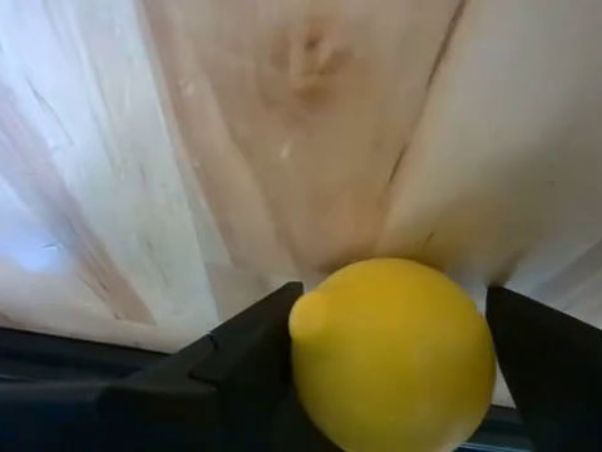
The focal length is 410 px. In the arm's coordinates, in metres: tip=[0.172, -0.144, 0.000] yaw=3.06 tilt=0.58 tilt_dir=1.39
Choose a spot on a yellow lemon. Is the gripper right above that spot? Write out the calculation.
Yellow lemon: at (391, 354)
Spot straight below the gripper: (397, 296)
Gap right in the picture ~ -0.002 m
Gap up in the picture ~ 0.024 m (as if seen from straight overhead; perspective puts the point's pixel below the landing spot)
Picture right, in the arm's axes = (cos(yaw), sin(yaw)) = (cos(3.06), sin(3.06)) = (-0.997, 0.082)
Picture up, in the arm's axes = (-sin(yaw), cos(yaw)) = (-0.082, -0.997)
Move = gap right * picture right + gap up * picture up = -0.002 * (-0.997, 0.082) + 0.024 * (-0.082, -0.997) = (0.000, -0.024) m
Target = tip + move = (0.172, -0.144) + (0.000, -0.024) = (0.172, -0.168) m
Length of the move = sqrt(0.000**2 + (-0.024)**2) = 0.024 m
Lined up (within 0.02 m)? 0.024 >= 0.02, so no
